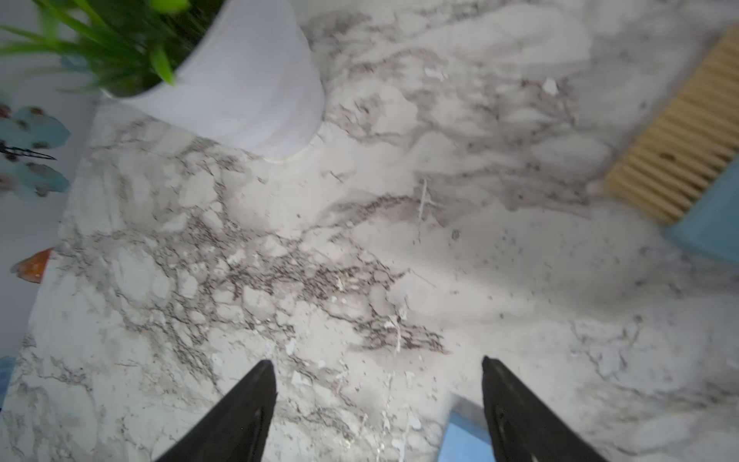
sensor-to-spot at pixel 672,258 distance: 6 in.
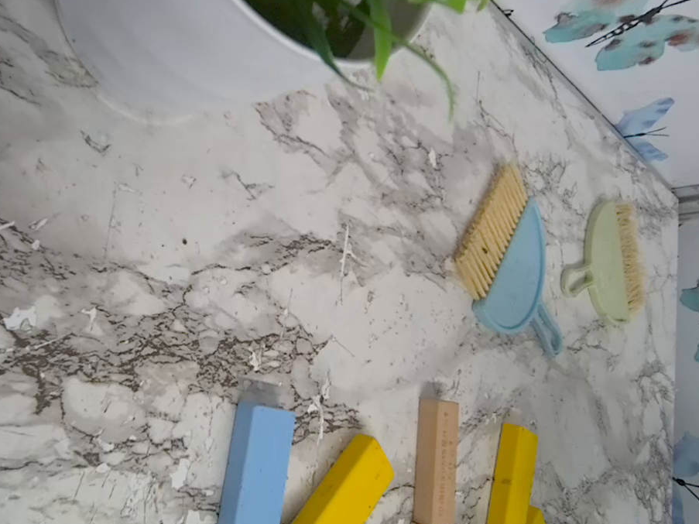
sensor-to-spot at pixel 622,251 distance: 25 in.
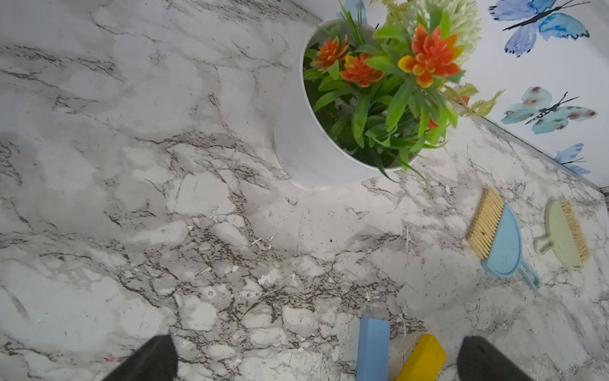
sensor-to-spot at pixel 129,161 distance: 10 in.
